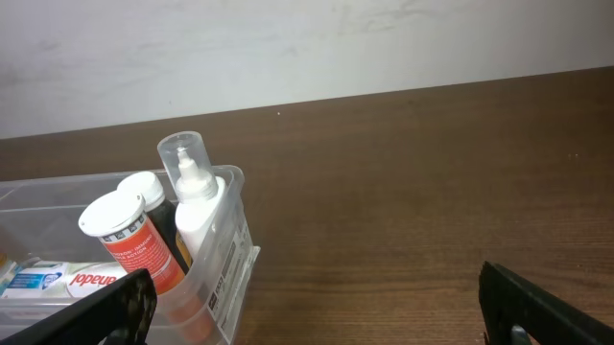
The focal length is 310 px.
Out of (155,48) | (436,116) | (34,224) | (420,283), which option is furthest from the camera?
(155,48)

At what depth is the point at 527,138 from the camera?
1.313ft

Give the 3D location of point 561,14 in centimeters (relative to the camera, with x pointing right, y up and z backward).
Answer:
(40.6, 24.7, -48.6)

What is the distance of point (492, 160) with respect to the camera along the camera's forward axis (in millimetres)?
375

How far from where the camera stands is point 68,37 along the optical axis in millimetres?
571

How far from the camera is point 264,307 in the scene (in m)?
0.264

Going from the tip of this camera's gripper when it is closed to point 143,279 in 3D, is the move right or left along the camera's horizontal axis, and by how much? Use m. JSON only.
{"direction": "left", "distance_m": 0.042}

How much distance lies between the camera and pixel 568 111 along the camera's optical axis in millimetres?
438

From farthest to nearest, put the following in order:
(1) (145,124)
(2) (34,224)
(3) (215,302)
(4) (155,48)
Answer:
(1) (145,124), (4) (155,48), (2) (34,224), (3) (215,302)

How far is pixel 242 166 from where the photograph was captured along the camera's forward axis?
453mm

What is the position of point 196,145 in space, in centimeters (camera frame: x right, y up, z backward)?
(-7.2, 1.8, -20.8)

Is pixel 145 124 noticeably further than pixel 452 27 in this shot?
Yes

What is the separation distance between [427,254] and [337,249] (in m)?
0.082

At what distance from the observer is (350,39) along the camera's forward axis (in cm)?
54.2

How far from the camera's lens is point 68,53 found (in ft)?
1.925

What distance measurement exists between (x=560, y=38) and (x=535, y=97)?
11.9 centimetres

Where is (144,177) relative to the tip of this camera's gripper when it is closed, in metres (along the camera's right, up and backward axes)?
(-0.113, 0.030, -0.125)

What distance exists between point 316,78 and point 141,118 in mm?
381

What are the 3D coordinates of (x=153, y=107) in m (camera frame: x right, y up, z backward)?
(-0.311, 0.132, -0.642)

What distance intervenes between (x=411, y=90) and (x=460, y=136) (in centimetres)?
17.9

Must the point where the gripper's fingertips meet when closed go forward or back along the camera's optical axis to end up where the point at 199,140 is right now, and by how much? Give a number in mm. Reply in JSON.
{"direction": "forward", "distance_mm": 117}

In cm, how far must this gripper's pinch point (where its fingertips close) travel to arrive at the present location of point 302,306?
18.2

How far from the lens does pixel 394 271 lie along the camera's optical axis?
0.272 meters

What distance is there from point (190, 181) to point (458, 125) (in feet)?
1.294

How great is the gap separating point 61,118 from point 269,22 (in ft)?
1.655

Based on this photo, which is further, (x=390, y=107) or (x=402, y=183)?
(x=390, y=107)
